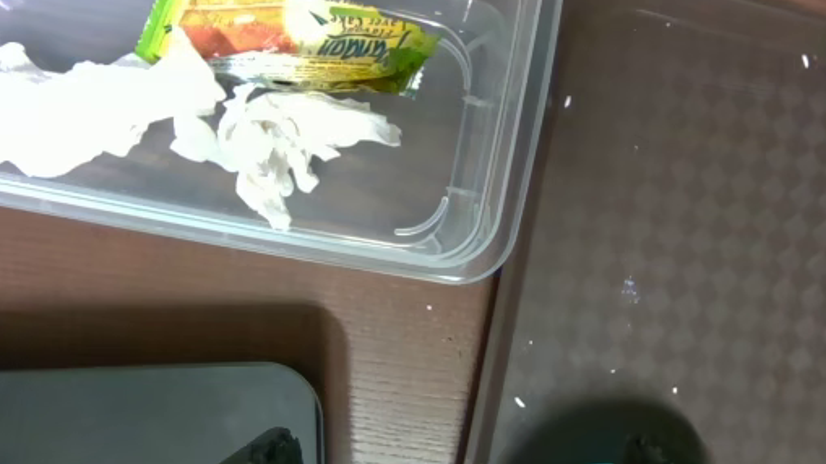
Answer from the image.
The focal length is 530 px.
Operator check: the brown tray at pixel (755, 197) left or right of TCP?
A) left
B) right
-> B)
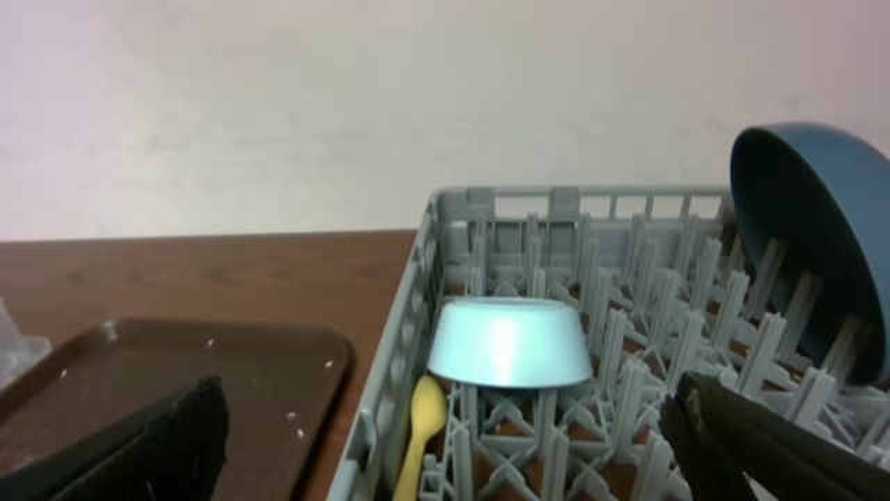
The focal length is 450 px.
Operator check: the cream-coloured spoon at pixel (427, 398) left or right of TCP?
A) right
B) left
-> B)
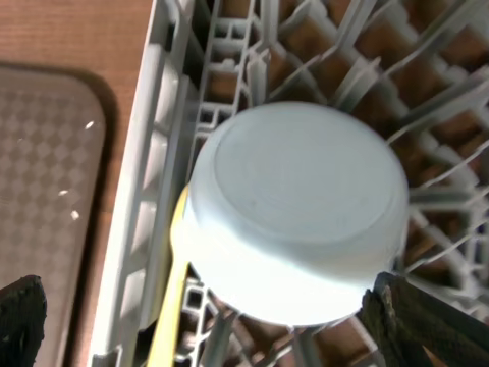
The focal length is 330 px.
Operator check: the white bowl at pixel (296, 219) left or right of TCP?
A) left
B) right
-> B)
